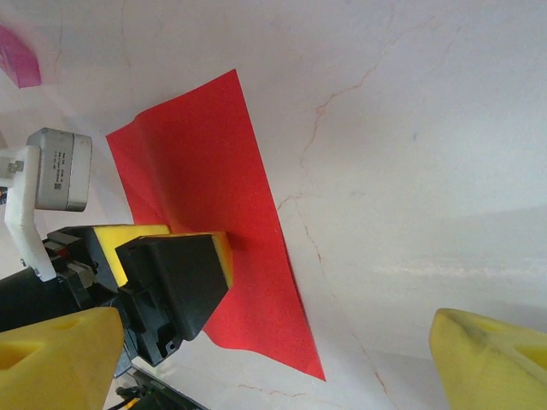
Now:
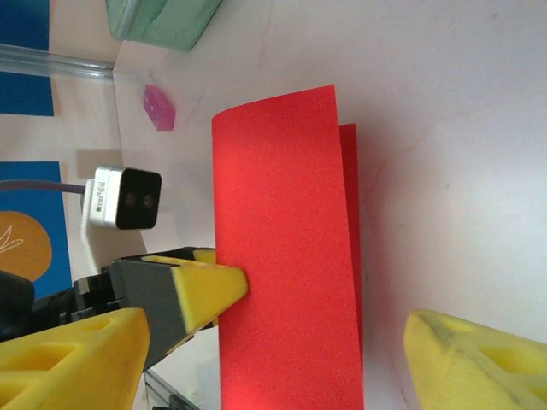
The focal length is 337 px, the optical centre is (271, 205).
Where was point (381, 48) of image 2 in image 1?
out of view
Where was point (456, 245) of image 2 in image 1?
[432, 215]
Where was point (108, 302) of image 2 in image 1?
moved
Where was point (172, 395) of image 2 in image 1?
[136, 372]
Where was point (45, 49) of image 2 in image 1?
out of view
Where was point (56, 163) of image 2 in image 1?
out of view
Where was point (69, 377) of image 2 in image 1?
on the gripper
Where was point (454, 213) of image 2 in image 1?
[426, 173]
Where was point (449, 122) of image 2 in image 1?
[410, 39]
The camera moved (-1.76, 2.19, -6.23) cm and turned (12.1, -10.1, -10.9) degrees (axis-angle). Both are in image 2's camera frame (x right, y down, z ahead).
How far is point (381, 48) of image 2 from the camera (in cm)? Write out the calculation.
In image 1: out of view, so can't triangulate
Estimated depth ≈ 20.0 cm
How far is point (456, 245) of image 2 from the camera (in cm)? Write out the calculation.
In image 1: (432, 215)
Lens distortion: small
Corrected for the turn = (432, 215) rotated by (-12.1, 10.1, 10.9) degrees = (508, 335)
Shift in y = 335 - 245 = 90 px
Pixels from centre = 335 - 205 = 130 px
Depth = (focal length · move down - pixels from centre · move ahead) / shift = (337 · 2.19 - 130 · (-6.23)) / 90 = (738.03 - (-809.9)) / 90 = 1547.93 / 90 = 17.2 cm
